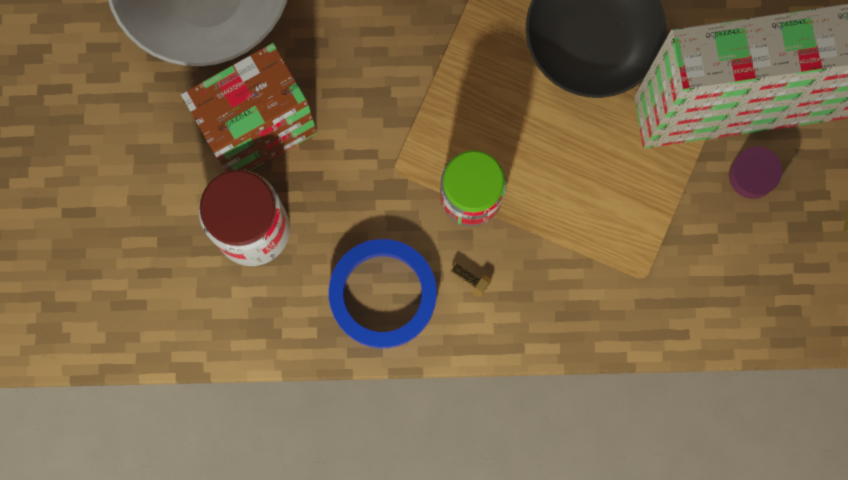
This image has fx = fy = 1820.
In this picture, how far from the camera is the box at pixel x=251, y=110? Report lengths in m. 1.63
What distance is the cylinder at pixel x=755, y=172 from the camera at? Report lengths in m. 1.75
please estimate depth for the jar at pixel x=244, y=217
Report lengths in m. 1.63
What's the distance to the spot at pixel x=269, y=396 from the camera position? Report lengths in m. 2.51
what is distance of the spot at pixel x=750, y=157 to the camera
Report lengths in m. 1.76
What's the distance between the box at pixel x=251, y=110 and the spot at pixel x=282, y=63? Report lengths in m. 0.05
